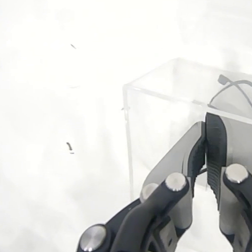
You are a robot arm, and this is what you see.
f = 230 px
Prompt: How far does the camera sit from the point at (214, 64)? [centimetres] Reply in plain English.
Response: In camera coordinates, the point at (214, 64) has a depth of 10.6 centimetres.

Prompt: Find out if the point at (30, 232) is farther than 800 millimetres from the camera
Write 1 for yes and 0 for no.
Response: 0

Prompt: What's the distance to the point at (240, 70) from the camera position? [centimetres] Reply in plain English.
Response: The point at (240, 70) sits 9.9 centimetres from the camera.

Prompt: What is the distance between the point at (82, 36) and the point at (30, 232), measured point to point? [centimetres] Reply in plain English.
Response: The distance separating the point at (82, 36) and the point at (30, 232) is roughly 31.2 centimetres.

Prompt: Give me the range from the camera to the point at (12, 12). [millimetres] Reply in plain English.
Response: Looking through the camera, the point at (12, 12) is about 168 millimetres away.

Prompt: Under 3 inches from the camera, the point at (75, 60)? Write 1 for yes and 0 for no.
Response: 0

